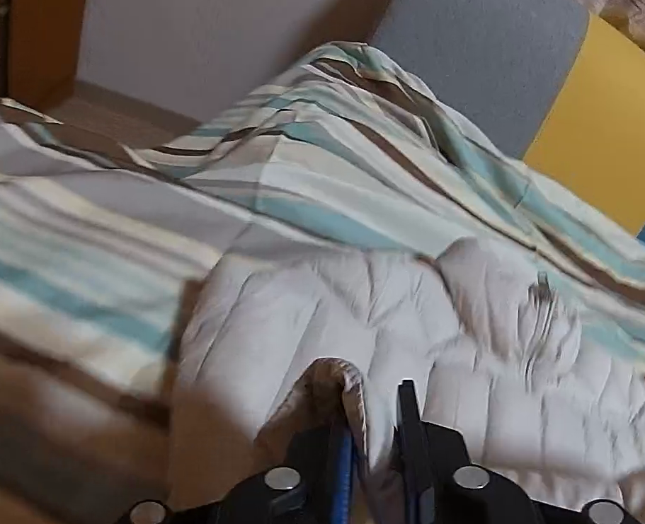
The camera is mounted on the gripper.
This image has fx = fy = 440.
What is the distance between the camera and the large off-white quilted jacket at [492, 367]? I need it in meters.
0.310m
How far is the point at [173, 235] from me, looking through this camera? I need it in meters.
0.338m
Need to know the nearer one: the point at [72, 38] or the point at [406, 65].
the point at [406, 65]
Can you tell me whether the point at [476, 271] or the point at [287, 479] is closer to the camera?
the point at [287, 479]
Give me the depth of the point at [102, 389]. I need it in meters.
0.241m
